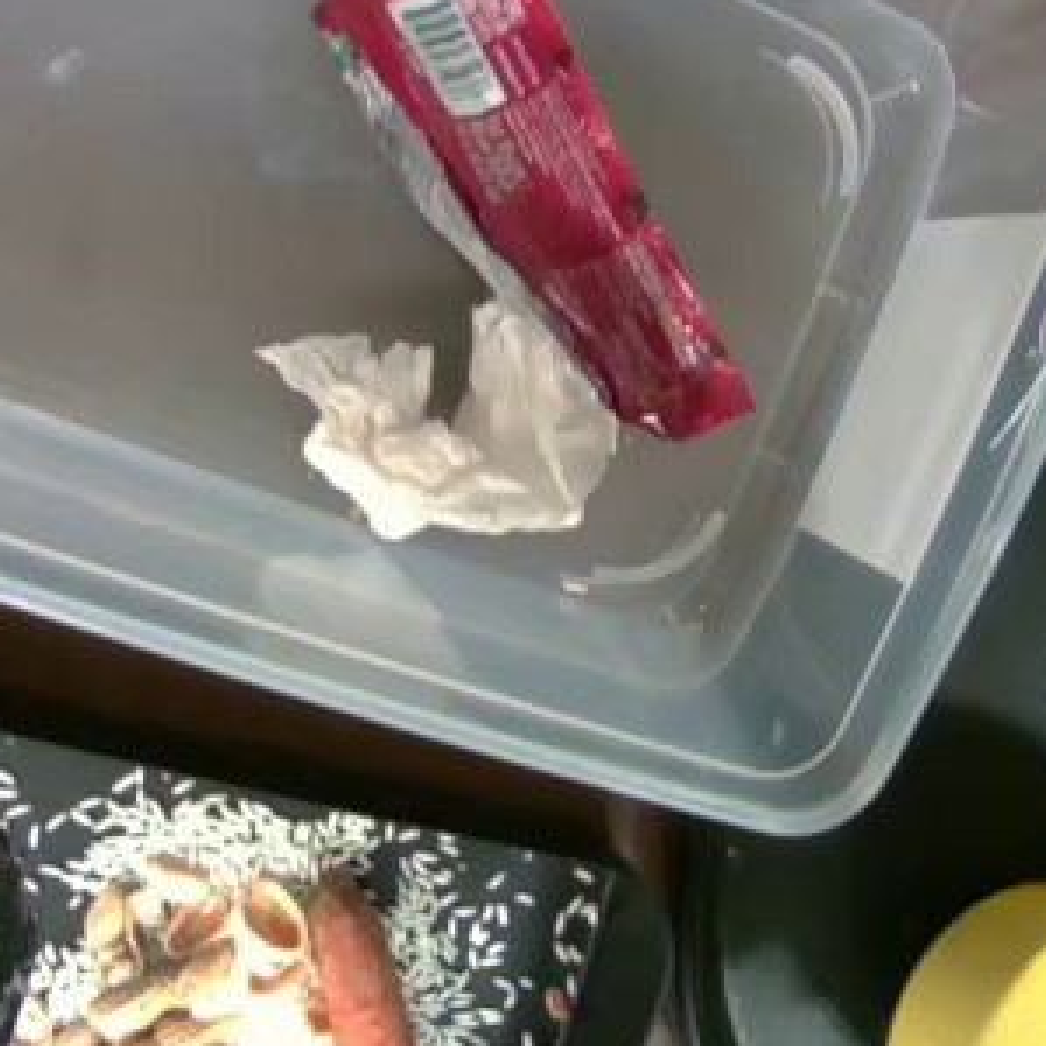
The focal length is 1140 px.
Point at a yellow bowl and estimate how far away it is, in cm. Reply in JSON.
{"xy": [1019, 1026], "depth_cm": 29.2}
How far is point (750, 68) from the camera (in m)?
0.298
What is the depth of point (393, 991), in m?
0.308
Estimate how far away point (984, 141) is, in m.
0.274
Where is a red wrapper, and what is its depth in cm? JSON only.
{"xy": [442, 29], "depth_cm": 27.0}
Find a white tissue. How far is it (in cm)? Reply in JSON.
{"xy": [498, 474], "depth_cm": 27.3}
